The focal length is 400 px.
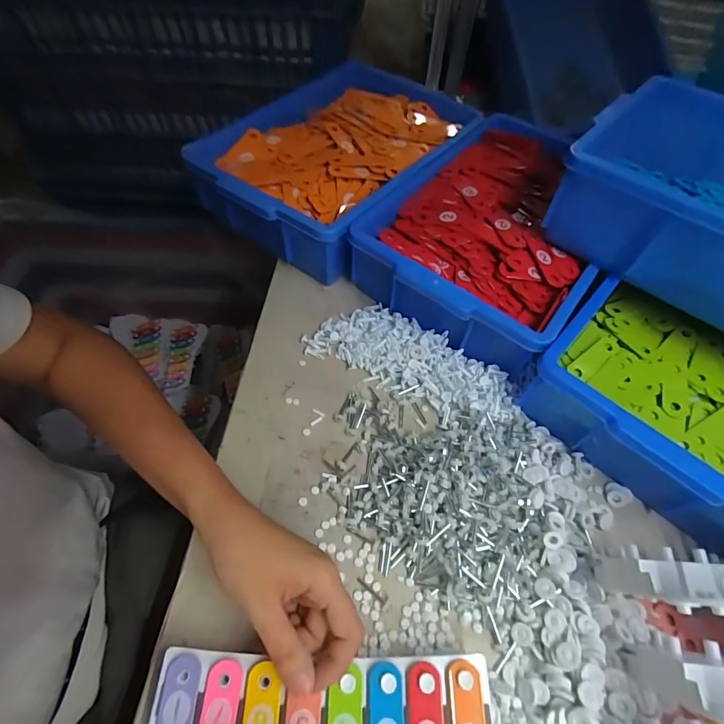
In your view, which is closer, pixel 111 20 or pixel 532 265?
pixel 532 265

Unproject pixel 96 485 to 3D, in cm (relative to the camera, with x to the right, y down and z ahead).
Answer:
(-29.1, 13.6, 43.6)

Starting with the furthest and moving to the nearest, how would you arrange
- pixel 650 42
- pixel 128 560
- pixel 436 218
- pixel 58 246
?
pixel 58 246 > pixel 650 42 > pixel 436 218 > pixel 128 560

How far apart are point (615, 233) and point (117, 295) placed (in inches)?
48.20

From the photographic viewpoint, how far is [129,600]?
1.248 ft

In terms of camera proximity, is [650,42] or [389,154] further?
[650,42]

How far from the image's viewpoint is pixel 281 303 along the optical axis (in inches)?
19.62

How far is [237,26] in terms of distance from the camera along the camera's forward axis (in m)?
0.706

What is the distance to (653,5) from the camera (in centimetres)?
78.1

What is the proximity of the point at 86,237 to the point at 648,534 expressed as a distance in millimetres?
1271

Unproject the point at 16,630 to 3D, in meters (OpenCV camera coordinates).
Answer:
(-0.234, 0.182, 0.270)

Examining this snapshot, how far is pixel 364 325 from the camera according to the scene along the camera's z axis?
0.467 meters

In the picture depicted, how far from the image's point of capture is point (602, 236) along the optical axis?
404 mm

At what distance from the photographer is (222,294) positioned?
44.19 inches

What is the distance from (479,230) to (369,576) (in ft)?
1.246

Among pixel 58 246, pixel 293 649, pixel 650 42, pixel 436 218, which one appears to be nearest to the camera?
pixel 293 649

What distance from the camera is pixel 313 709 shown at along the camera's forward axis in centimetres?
26.5

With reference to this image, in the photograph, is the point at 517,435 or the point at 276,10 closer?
the point at 517,435

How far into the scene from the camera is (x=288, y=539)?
0.949ft

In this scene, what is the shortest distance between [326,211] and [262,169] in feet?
0.354

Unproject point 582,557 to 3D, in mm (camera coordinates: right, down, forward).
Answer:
(192, 171, 347)

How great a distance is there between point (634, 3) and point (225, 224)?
95.0cm

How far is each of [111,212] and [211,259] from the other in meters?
0.276
